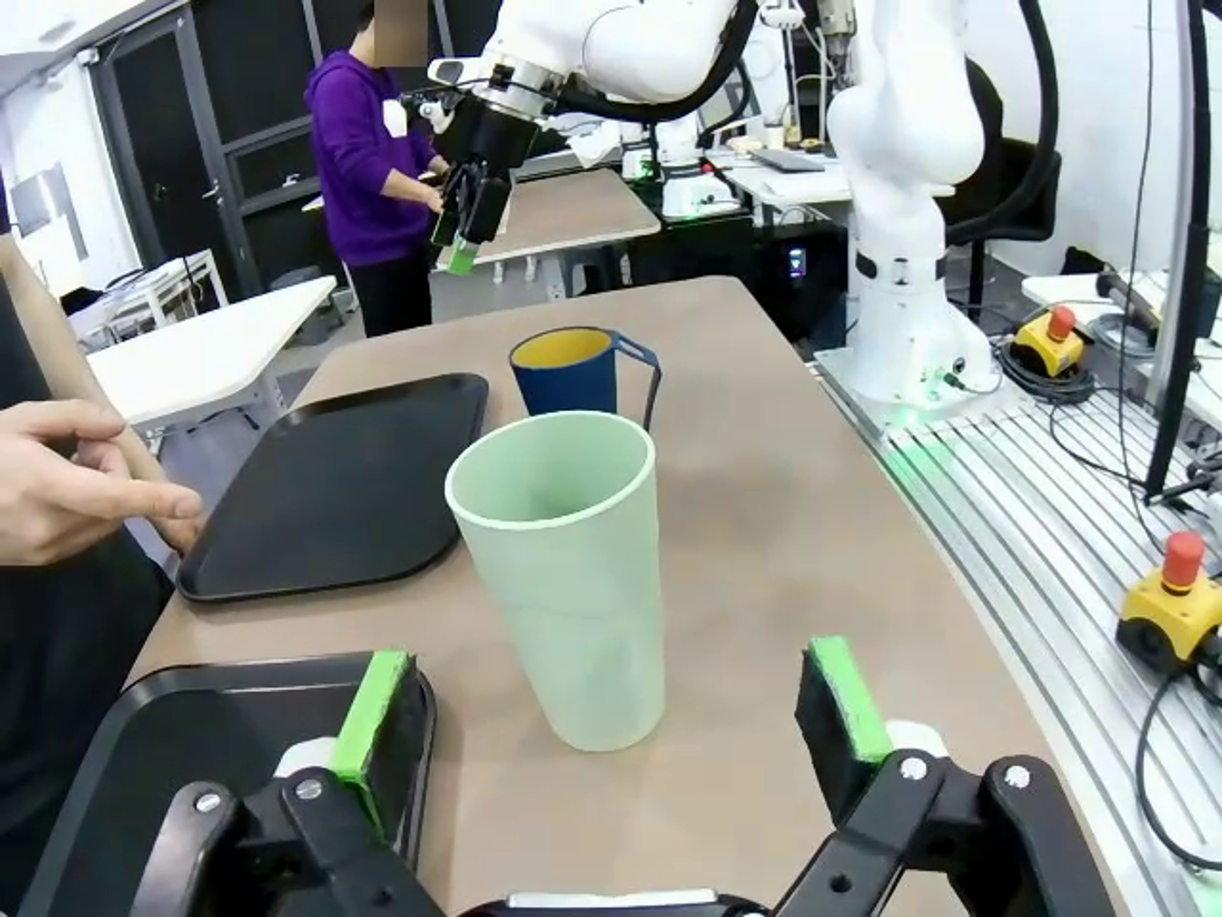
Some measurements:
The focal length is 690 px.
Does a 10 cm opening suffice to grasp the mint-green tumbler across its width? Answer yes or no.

Yes

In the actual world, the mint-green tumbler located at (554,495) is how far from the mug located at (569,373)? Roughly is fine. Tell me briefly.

~16 cm

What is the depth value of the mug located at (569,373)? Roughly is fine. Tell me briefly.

Depth: 47 cm.

